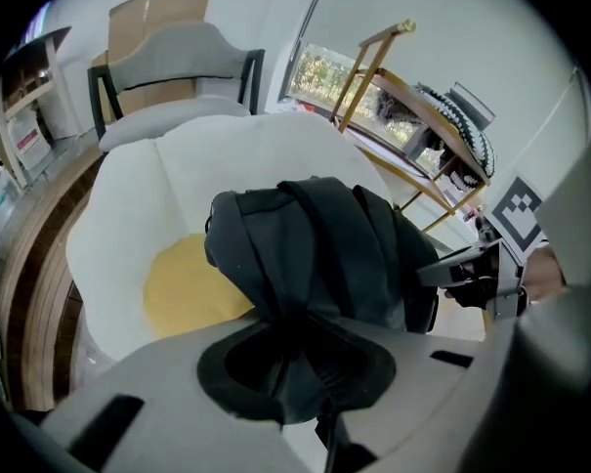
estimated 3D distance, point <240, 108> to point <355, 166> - 0.37 m
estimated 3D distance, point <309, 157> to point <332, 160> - 0.06 m
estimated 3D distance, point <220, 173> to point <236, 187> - 0.05 m
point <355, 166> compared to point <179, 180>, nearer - Point <179, 180>
